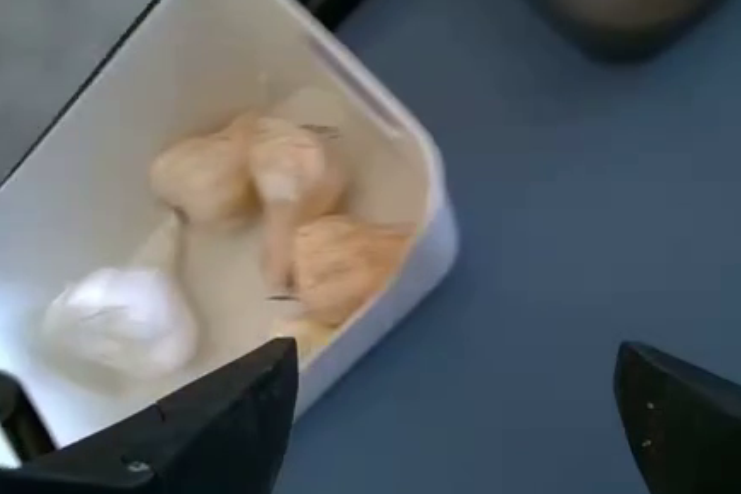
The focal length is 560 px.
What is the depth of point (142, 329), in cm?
23.4
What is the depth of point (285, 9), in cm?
20.0
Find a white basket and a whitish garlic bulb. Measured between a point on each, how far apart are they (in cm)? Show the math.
White basket: at (227, 47), depth ≈ 23.4 cm
Whitish garlic bulb: at (349, 252), depth ≈ 21.5 cm
Difference across the image ≈ 10.3 cm
Depth difference = 23.4 − 21.5 = 1.9 cm
Total distance = √(difference across the image² + depth difference²) = √(10.3² + 1.9²) = 10.5 cm
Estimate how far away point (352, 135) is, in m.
0.26
